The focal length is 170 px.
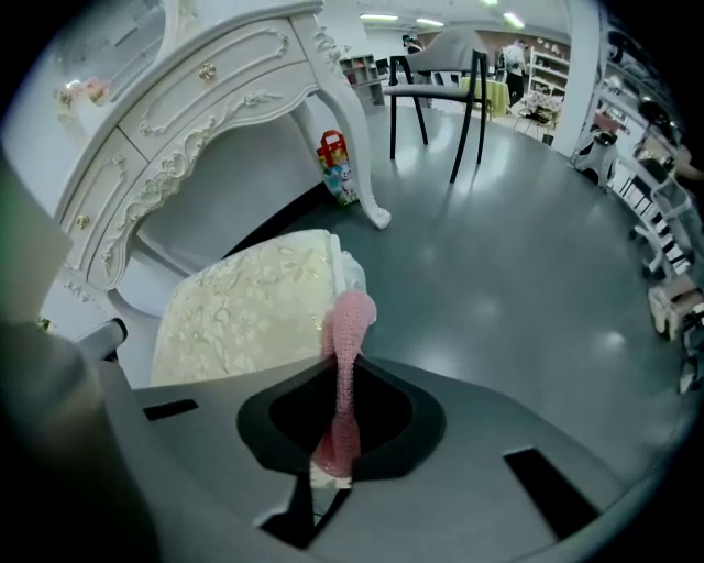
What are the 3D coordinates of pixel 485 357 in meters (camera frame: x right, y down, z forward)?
(0.402, 0.246, 0.384)

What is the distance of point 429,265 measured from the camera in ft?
1.85

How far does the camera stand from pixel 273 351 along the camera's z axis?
115 mm

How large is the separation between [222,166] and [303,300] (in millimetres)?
803

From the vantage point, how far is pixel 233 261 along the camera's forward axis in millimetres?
181

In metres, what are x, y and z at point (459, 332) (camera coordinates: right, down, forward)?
(0.332, 0.175, 0.441)

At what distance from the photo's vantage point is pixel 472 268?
1.673 feet

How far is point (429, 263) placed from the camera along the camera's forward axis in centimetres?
56.7

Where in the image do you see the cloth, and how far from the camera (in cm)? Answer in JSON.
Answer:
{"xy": [350, 329], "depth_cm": 9.9}

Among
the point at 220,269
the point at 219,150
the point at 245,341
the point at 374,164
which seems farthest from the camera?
the point at 374,164

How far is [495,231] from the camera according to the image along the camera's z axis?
540 mm

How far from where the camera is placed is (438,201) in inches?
26.94

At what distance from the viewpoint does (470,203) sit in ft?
2.07

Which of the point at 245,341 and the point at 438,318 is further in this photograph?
the point at 438,318

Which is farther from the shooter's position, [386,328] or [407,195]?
[407,195]

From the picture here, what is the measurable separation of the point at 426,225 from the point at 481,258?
253 mm

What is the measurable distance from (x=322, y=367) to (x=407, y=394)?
47 millimetres

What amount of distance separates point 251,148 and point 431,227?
33.05 inches
